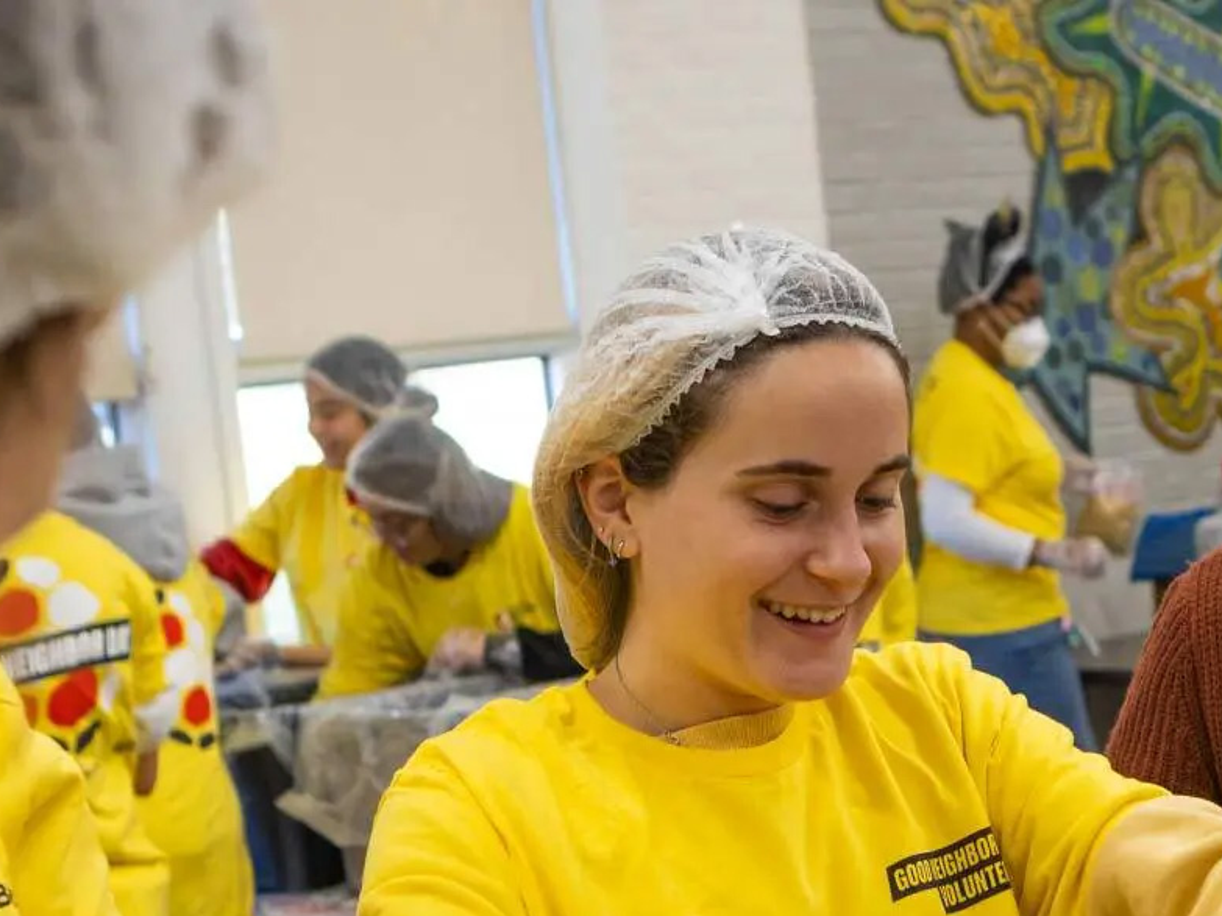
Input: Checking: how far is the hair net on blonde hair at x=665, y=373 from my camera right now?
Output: 1743 mm.
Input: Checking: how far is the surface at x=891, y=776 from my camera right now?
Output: 1798 mm.
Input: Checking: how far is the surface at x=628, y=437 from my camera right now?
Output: 1767 mm.
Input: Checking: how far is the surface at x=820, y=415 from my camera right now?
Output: 1742 mm.
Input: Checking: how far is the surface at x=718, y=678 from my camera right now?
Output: 1765 mm.
